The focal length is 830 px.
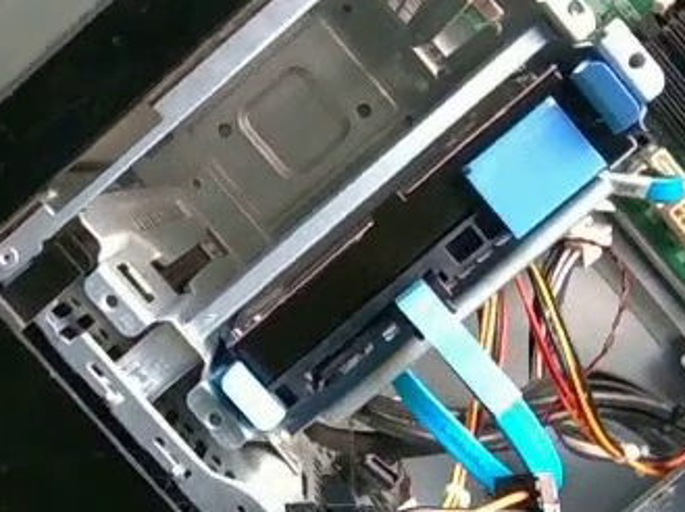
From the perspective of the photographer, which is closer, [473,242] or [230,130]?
[473,242]

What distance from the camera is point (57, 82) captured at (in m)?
0.163

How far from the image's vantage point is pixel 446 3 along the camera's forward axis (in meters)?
0.246

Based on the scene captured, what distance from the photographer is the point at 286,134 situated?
0.335m

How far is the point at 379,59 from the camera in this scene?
331 mm

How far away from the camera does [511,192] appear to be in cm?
18.6

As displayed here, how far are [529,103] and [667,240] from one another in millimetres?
170

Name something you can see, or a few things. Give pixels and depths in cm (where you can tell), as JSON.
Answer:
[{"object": "pale blue ribbon cable", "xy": [481, 373]}, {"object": "disk", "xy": [400, 263], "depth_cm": 19.2}]

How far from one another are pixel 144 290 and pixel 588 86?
0.115 meters

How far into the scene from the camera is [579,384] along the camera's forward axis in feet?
0.956

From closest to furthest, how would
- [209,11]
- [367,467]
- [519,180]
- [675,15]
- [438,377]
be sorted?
[209,11] < [519,180] < [367,467] < [675,15] < [438,377]

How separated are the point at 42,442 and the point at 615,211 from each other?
9.63 inches

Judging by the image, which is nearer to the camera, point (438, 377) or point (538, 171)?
point (538, 171)

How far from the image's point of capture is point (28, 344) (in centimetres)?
17.1

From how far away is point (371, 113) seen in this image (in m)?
0.334

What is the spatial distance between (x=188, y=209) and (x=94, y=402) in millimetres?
155

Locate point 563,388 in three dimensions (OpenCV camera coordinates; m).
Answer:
(0.076, 0.045, 0.290)

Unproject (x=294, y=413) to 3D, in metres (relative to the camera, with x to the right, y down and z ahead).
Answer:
(-0.011, 0.037, 0.196)
